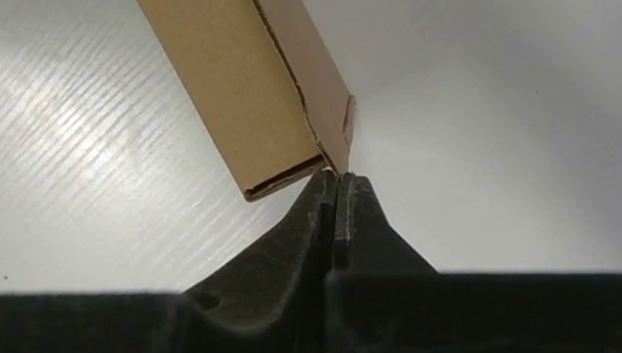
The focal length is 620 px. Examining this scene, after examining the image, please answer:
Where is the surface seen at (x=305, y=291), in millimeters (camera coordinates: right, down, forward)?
(0, 14, 81)

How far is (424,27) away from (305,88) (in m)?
0.136

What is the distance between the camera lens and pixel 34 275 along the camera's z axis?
320 millimetres

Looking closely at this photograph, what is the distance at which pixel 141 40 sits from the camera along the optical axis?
291 millimetres

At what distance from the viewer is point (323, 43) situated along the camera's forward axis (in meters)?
0.286

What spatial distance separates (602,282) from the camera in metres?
0.034

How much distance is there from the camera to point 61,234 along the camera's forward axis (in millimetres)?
314

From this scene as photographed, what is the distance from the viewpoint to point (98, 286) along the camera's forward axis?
1.046 ft

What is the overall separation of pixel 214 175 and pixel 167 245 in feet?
0.137

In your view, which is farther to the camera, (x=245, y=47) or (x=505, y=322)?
(x=245, y=47)

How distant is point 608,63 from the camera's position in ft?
0.924

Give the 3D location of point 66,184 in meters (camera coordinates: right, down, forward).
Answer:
(-0.116, 0.003, 0.309)

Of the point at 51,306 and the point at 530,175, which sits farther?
the point at 530,175

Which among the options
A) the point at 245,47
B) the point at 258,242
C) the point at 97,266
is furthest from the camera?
the point at 97,266

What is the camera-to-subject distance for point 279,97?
16.1 cm

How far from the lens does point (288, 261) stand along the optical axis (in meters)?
0.093

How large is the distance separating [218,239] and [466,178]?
12.4 centimetres

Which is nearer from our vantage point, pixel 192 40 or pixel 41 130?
pixel 192 40

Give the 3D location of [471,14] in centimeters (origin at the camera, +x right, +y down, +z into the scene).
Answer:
(7.6, -7.6, 28.0)

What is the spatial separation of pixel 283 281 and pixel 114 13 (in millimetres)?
240

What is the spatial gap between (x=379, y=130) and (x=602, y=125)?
0.358 feet

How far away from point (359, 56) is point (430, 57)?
3.4cm

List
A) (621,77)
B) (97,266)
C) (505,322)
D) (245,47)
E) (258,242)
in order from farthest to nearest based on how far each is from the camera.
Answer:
1. (97,266)
2. (621,77)
3. (245,47)
4. (258,242)
5. (505,322)
